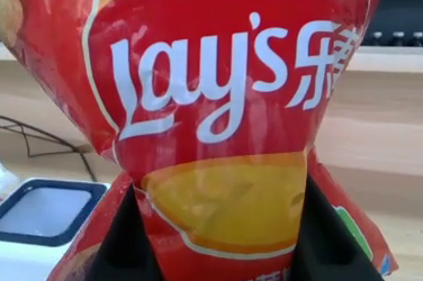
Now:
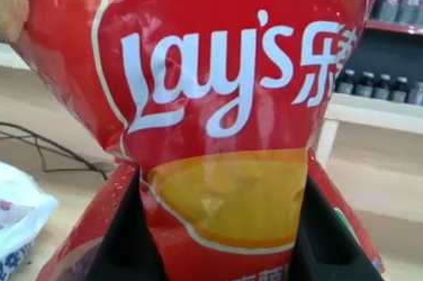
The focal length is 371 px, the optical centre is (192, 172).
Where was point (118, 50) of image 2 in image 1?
moved
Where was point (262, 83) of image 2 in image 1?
moved
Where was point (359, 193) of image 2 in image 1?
[342, 149]
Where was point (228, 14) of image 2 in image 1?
moved
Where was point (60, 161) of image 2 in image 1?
[44, 146]
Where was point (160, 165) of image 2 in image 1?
moved
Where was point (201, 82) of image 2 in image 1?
moved
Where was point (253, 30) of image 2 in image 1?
moved
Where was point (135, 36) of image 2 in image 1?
moved
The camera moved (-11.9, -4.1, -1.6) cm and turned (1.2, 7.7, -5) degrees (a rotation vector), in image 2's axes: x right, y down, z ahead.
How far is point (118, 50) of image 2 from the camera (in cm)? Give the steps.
Match in image 1: it moved, so can't triangulate
Estimated depth ≈ 6.3 cm
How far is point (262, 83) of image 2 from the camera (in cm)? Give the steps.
Match in image 1: it moved, so can't triangulate
Estimated depth ≈ 6.4 cm
